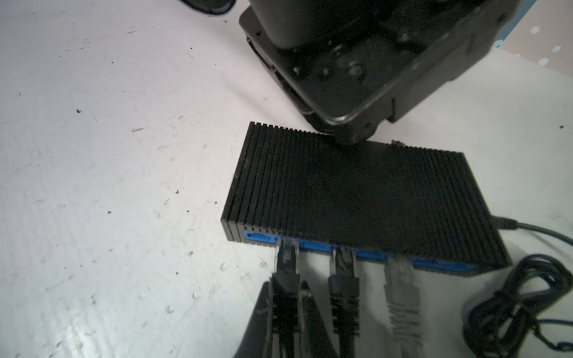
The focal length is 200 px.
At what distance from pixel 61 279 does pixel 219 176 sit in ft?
0.300

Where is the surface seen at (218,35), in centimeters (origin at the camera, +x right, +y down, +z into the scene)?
(-8.1, -15.8, 24.2)

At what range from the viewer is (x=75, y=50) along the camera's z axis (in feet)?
0.675

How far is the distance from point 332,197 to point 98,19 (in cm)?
34.2

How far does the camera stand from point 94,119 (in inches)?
6.26

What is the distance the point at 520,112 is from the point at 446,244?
21.1 cm

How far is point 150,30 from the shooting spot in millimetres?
237

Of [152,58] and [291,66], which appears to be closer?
[291,66]

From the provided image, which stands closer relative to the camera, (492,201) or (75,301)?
(75,301)

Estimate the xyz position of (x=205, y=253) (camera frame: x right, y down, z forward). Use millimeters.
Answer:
(-45, 41, 113)

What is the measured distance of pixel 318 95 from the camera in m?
0.071

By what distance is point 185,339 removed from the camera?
93 millimetres

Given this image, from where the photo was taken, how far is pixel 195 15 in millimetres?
267

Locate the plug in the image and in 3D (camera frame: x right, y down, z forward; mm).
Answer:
[286, 260], at (1, 39, 99)

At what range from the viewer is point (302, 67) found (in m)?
0.078

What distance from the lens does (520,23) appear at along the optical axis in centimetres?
28.2

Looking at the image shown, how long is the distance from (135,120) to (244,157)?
10.8 centimetres

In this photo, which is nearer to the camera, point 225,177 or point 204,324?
point 204,324
